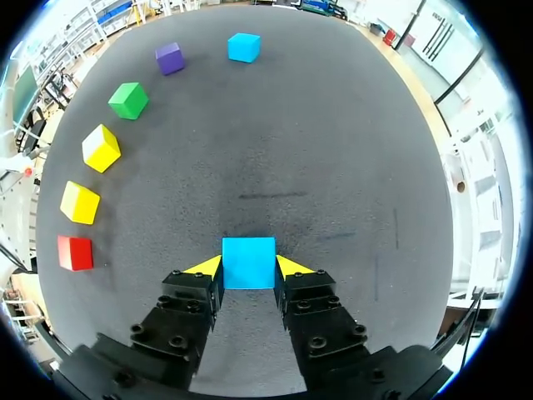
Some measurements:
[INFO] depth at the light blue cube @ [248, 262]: 91 mm.
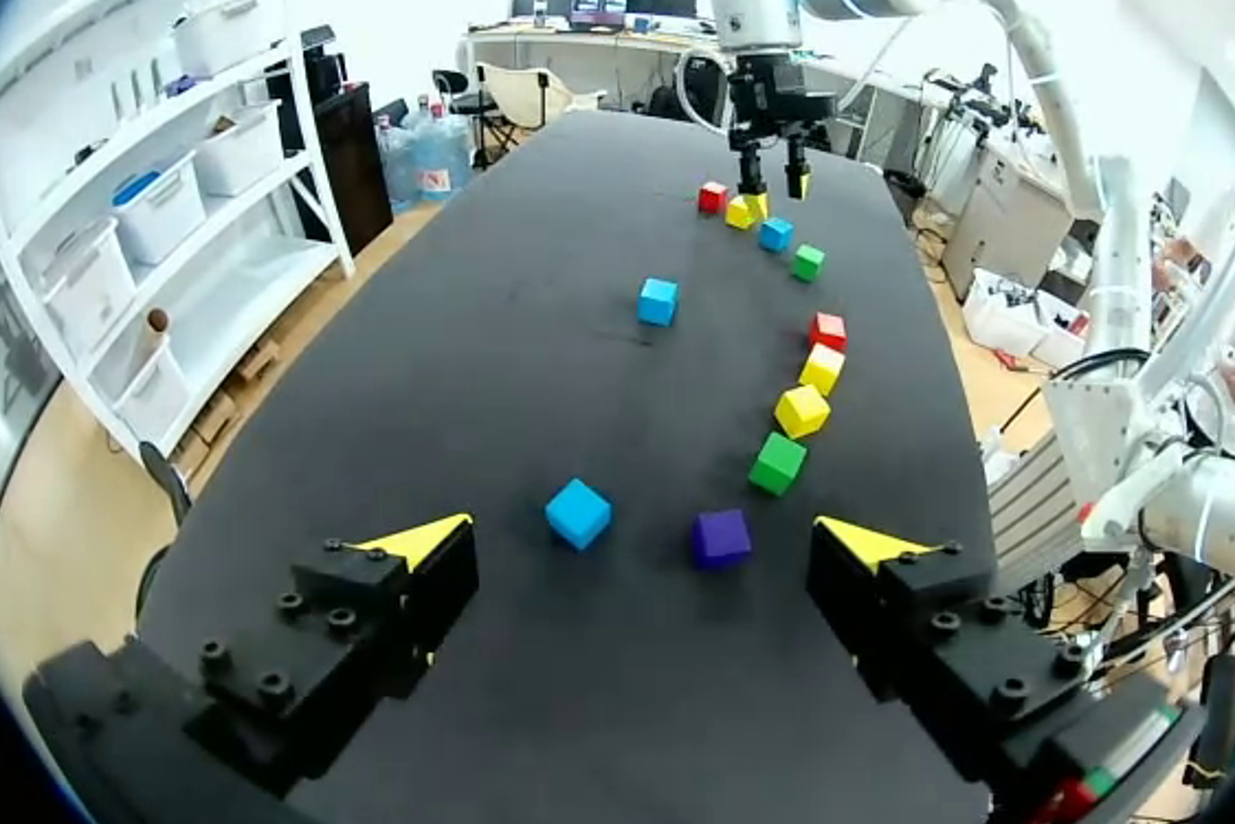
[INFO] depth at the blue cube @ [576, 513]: 279 mm.
